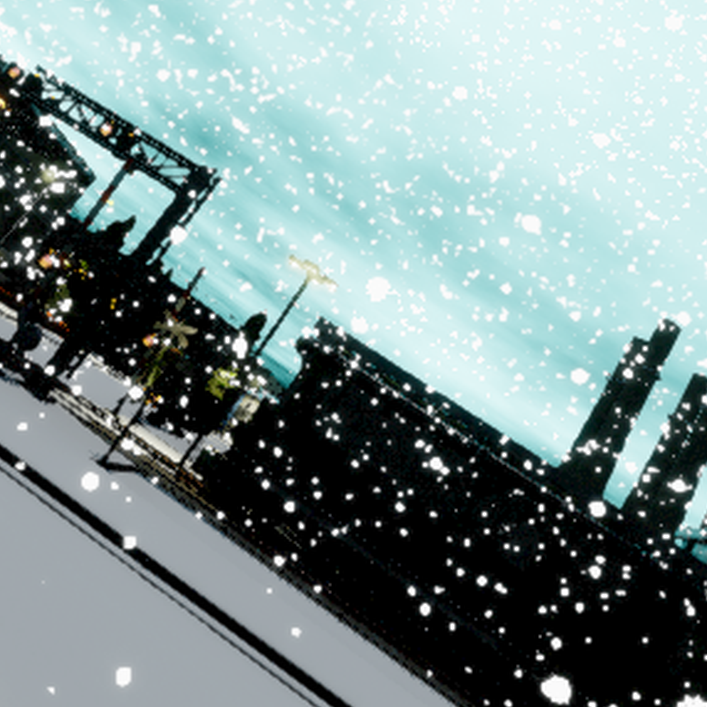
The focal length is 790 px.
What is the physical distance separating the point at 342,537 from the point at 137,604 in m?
17.4

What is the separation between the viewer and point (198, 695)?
1074 cm

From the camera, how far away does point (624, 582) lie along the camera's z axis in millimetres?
46444

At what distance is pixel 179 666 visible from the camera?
37.0 feet

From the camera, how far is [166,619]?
12904 mm

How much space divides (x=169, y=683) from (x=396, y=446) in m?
37.9

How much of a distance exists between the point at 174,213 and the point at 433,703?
16.0m

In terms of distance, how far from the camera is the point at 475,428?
47177 millimetres

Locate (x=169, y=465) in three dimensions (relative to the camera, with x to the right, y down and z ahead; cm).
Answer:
(-688, 388, 3036)

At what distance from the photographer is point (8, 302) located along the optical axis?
203 ft

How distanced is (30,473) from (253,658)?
5.08 metres

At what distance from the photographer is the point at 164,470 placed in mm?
27730

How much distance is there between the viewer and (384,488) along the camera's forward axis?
2999 cm

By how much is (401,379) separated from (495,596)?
19.8 meters

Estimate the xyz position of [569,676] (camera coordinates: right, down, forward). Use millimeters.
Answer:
(7136, 10338, 28852)

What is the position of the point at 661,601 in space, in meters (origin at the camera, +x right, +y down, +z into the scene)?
(16.55, 12.84, 46.28)

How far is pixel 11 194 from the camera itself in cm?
6905
